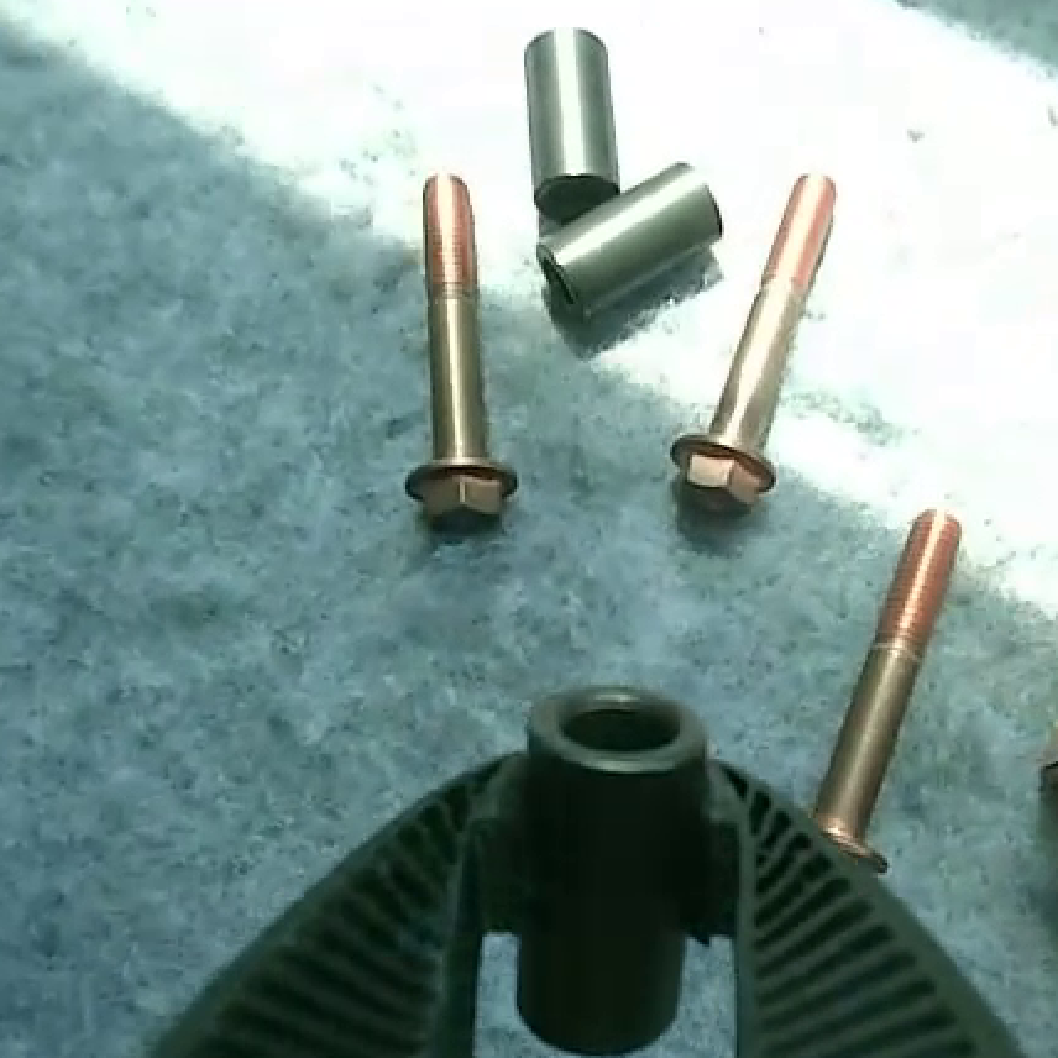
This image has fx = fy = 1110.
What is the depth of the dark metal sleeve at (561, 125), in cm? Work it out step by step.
Real span ≈ 1.6 cm
Opposite edges: (530, 128), (612, 121)
Apparent span = sqrt((612 - 530)^2 + (128 - 121)^2) = 82 px
Distance = focal length * real span / apparent span = 1110 * 1.6 / 82 = 21.7 cm
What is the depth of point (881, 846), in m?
0.20
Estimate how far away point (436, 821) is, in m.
0.11
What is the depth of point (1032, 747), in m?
0.21
